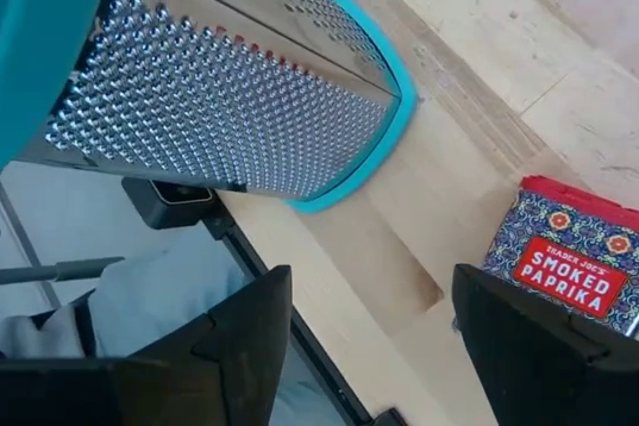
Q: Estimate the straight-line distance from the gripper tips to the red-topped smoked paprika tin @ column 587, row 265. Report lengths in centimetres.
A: 9.9 centimetres
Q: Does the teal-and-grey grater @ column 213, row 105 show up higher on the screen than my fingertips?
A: yes
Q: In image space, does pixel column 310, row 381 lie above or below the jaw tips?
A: below
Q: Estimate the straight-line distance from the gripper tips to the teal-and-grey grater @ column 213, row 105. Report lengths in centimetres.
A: 7.7 centimetres
